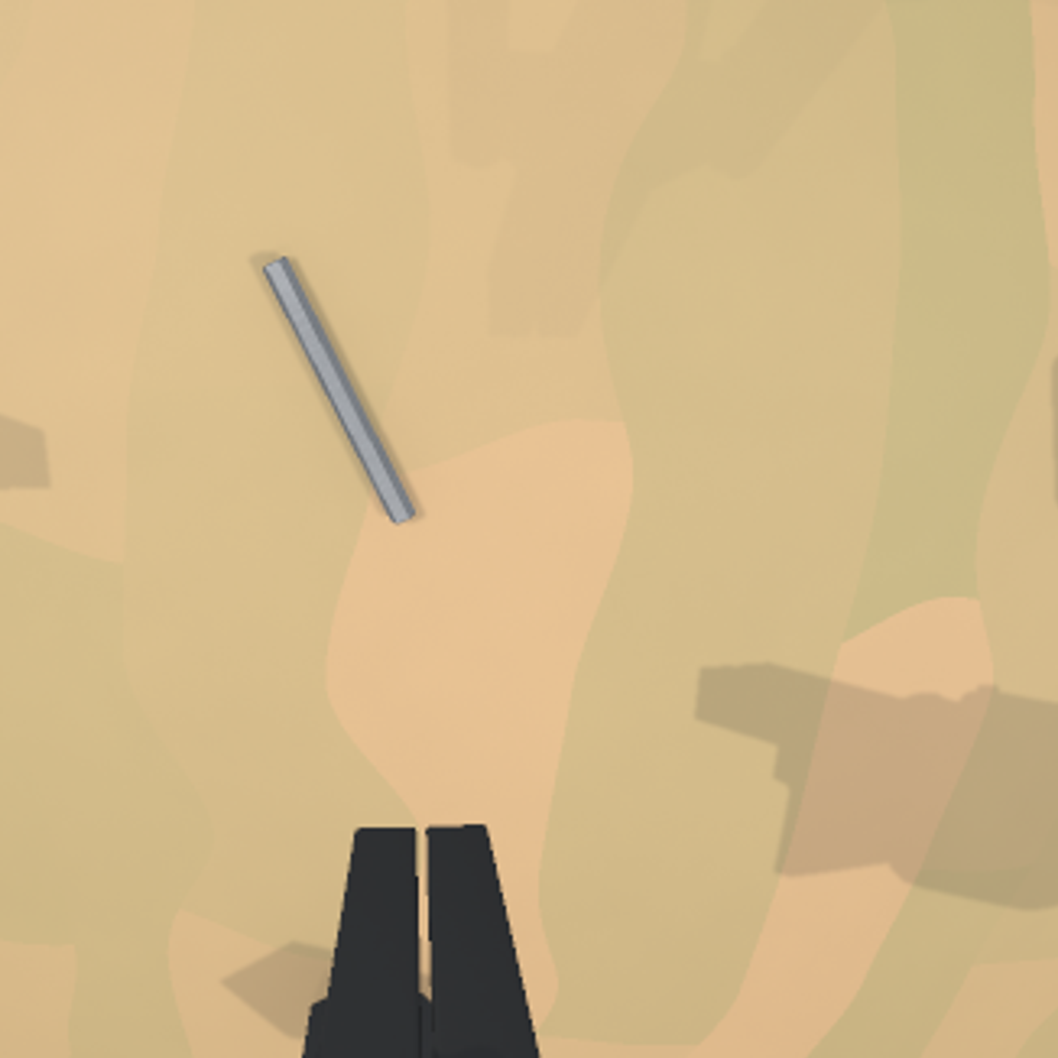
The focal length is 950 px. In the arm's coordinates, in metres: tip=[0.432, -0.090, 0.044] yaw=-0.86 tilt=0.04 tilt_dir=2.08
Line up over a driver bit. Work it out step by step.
Driver bit: pixel (339, 391)
Spot straight below the gripper: (432, 596)
Gap right in the image ≈ -0.016 m
Gap up in the image ≈ 0.041 m
Image right, in the arm's axes = (cos(yaw), sin(yaw)) = (cos(-0.86), sin(-0.86)) = (0.652, -0.758)
Image up, in the arm's axes = (-sin(yaw), cos(yaw)) = (0.758, 0.652)
Move = gap right × image right + gap up × image up = -0.016 × (0.652, -0.758) + 0.041 × (0.758, 0.652) = (0.021, 0.039) m
Target = tip + move = (0.432, -0.090) + (0.021, 0.039) = (0.453, -0.051) m
Length of the move = √(0.021² + 0.039²) = 0.044 m
Lined up before moving (within 0.02 m)? 0.044 ≥ 0.02, so no
